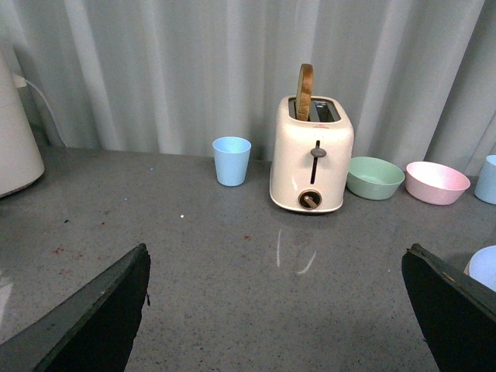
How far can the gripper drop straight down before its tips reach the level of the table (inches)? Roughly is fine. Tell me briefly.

The tips are 10 inches up.

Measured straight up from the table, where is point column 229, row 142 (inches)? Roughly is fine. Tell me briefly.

Its height is 3 inches.

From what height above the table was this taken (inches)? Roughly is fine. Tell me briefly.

It's 13 inches up.

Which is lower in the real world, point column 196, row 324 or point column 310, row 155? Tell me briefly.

Point column 196, row 324 is lower.

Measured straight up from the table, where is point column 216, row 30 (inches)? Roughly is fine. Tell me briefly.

It's 11 inches up.

